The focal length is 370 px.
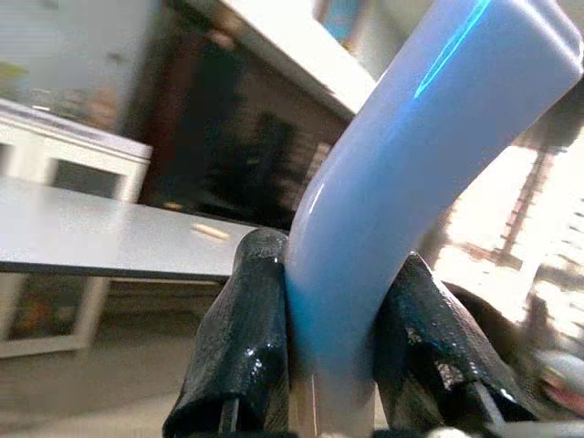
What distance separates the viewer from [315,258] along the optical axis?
0.218 ft

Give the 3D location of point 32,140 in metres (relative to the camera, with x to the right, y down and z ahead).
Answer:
(-0.751, -0.216, 1.057)

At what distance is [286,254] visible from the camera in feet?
0.249

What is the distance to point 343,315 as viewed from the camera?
67 mm

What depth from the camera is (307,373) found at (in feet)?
0.232

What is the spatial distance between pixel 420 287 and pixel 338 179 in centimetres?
2.3

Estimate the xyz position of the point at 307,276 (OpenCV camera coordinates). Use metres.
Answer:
(0.003, 0.011, 0.068)

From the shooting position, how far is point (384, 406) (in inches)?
2.79

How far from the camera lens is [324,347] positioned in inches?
2.73

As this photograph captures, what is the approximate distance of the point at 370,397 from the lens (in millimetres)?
78

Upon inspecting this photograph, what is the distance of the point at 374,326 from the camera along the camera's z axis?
67 mm

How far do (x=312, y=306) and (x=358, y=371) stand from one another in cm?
1.7

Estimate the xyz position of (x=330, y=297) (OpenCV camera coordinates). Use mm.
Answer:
(7, 15, 68)

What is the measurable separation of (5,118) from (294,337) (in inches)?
49.74

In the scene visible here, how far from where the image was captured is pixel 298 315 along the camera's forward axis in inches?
2.77
